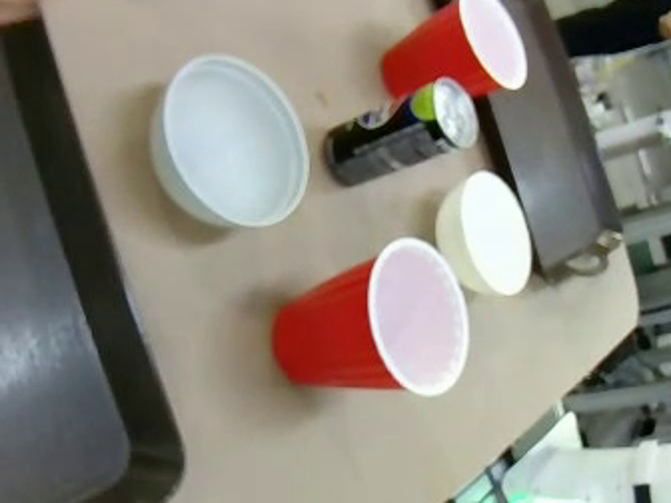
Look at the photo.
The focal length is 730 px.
Does the can at <392, 138> have a width larger than 2.9 cm?
1) No
2) Yes
Answer: 2)
Work out how far the can at <392, 138> is from the camera's viewpoint.
1) 50.5 cm
2) 30.0 cm
Answer: 1)
I'd like to know the distance between the red cup at <468, 42> and the can at <392, 138>.
1) 13.2 cm
2) 6.3 cm
3) 27.6 cm
Answer: 1)
